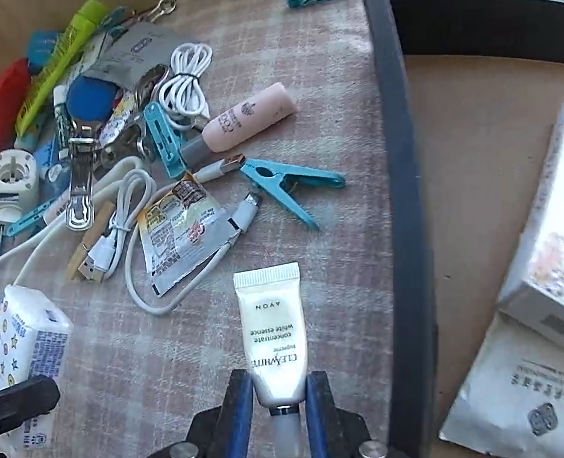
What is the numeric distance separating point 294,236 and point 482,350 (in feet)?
0.377

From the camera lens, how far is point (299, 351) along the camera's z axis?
0.111 metres

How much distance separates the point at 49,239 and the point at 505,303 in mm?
340

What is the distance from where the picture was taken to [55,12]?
1.190 ft

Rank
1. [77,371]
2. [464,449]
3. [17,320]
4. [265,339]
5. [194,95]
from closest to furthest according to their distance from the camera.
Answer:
[265,339] → [464,449] → [17,320] → [77,371] → [194,95]

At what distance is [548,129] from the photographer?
172 millimetres

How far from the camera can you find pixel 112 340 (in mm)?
225

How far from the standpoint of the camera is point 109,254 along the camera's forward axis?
0.249 m

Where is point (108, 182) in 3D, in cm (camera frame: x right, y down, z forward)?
(-13.6, -4.1, 27.1)

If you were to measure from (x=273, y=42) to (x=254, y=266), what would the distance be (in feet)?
0.587

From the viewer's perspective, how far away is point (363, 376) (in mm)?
166

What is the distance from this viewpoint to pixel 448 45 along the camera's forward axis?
0.212 m

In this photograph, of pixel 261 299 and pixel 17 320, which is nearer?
pixel 261 299

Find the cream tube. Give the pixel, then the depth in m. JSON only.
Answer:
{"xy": [275, 339], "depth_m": 0.114}

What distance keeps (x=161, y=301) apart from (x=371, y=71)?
0.200 m

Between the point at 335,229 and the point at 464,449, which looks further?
the point at 335,229

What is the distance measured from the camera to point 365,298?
0.179 metres

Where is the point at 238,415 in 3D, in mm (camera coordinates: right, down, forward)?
(-11, 47, 85)
